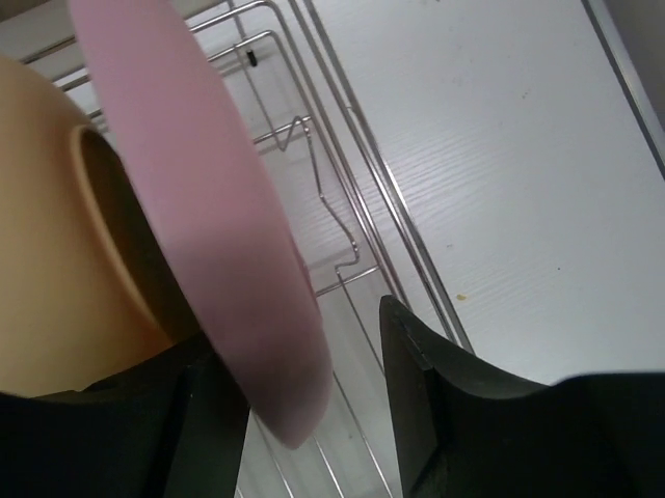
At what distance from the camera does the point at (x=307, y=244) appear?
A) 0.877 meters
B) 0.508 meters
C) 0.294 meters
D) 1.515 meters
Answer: C) 0.294 meters
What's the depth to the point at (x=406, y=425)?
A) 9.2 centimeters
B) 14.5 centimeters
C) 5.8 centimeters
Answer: A) 9.2 centimeters
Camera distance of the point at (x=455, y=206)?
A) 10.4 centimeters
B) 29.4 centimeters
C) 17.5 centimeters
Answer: B) 29.4 centimeters
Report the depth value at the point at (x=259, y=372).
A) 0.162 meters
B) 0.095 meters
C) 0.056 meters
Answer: B) 0.095 meters
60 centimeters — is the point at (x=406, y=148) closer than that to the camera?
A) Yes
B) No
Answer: A) Yes
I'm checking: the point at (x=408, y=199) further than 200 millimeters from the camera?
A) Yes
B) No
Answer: A) Yes
